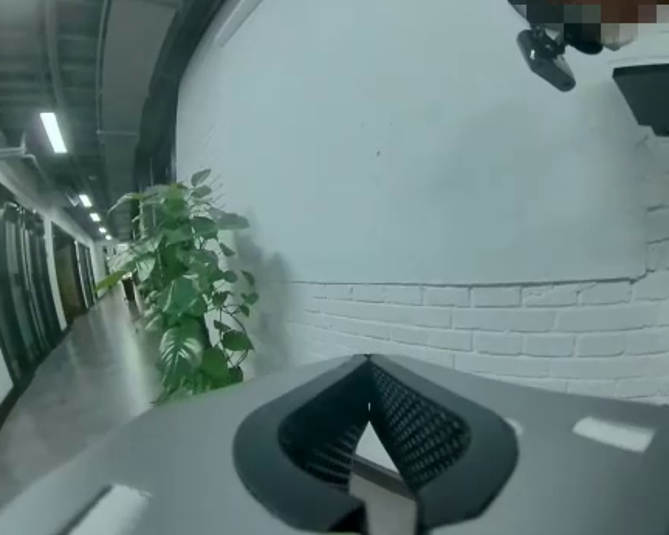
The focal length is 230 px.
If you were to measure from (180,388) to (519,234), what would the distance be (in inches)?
50.17

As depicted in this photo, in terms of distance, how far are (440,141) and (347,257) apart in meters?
0.44

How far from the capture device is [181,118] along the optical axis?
81.66 inches

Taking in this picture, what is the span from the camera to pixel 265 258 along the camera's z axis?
112.3 centimetres

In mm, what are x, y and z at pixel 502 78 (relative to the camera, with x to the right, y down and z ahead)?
(341, -403, 321)

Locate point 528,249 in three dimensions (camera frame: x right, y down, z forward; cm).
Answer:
(39.7, -3.0, 38.1)

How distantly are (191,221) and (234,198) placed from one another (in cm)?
40.0

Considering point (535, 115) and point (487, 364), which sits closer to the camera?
point (535, 115)

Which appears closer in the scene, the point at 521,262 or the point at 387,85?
the point at 521,262

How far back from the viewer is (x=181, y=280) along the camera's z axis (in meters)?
0.68

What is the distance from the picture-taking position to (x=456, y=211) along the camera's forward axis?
1.558ft

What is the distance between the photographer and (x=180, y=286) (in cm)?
66.3

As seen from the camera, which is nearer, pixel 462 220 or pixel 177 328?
pixel 462 220

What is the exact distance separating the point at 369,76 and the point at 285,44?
0.57m

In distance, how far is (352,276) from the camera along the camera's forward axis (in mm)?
751

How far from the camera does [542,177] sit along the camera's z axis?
0.33 m

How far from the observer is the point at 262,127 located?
0.96 metres

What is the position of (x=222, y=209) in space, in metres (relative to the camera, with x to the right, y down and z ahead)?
(-0.712, -0.351, 1.414)

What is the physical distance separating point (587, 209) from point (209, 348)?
1.28 m

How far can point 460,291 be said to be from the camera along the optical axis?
51.3 cm

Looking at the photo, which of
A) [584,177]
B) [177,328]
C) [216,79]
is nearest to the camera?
[584,177]

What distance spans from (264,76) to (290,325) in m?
1.18

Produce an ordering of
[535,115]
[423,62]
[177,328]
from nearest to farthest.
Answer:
[535,115], [423,62], [177,328]
